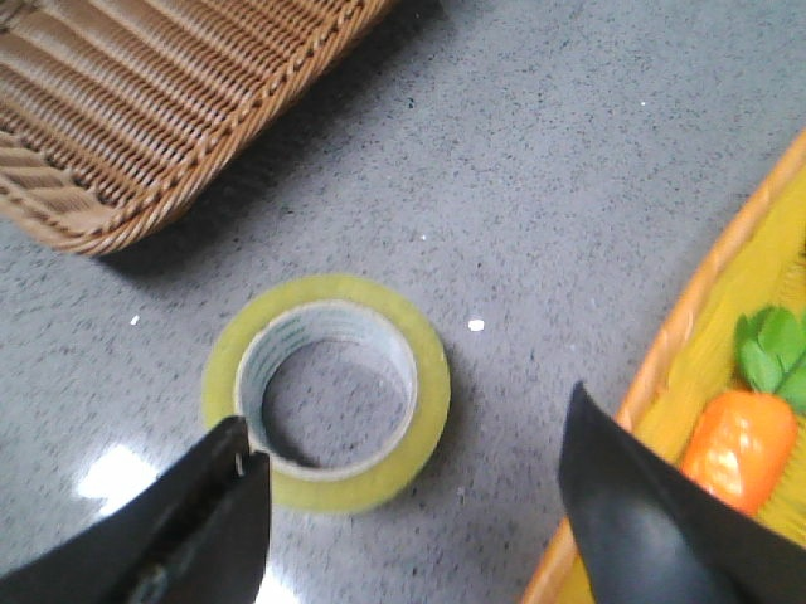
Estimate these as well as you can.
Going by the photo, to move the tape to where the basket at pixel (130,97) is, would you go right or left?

left

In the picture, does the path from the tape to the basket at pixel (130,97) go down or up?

up

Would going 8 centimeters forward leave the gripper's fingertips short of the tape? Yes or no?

yes

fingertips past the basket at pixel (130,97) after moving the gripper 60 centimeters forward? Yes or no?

yes

